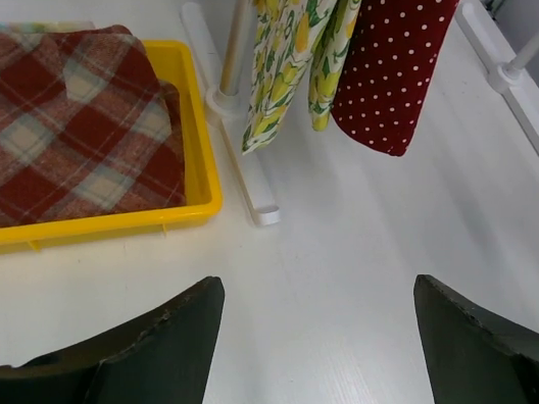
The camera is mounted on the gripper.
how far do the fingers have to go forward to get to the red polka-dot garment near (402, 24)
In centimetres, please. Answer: ~20.4 centimetres
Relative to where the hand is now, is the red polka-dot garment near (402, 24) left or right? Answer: Right
